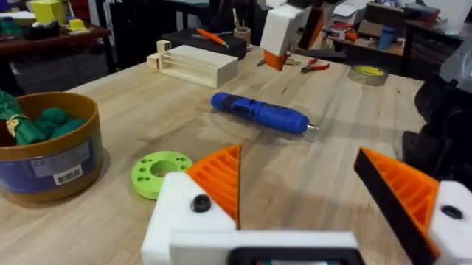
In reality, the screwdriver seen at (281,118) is forty-two millimetres wide.
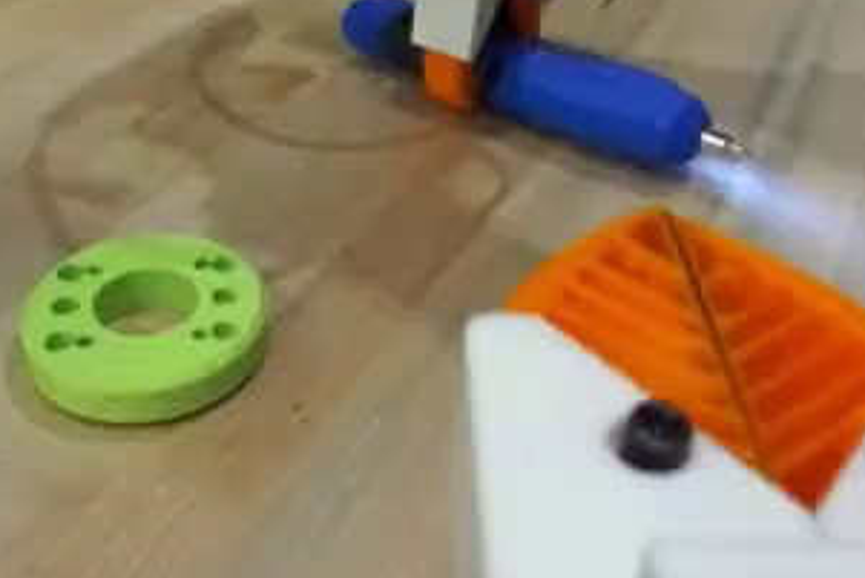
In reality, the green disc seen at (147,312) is eighty-five millimetres wide.
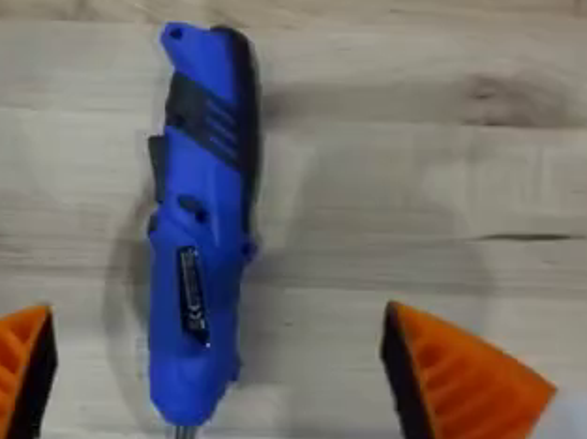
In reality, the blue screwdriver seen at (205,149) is fifty-two millimetres wide.
